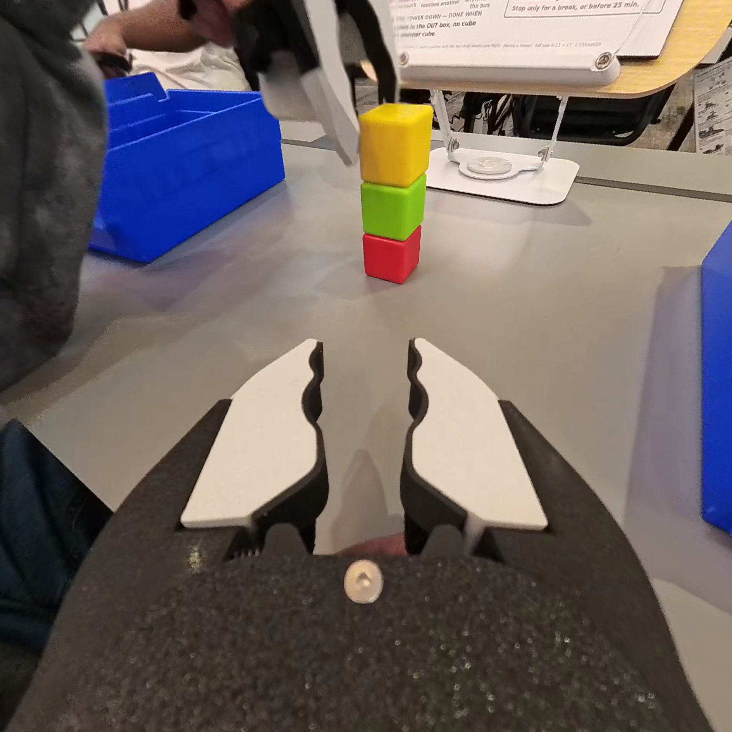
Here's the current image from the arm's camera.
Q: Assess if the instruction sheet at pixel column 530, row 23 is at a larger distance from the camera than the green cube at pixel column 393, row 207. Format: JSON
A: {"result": true}
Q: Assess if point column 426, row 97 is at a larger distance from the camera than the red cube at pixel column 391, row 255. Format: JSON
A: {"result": true}
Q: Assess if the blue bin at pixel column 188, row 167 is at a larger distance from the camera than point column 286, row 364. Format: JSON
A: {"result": true}
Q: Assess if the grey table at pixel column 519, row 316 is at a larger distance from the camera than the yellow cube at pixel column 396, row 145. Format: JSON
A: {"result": true}
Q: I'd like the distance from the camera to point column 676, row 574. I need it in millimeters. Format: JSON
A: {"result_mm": 141}
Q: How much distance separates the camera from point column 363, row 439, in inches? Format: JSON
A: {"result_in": 7.7}
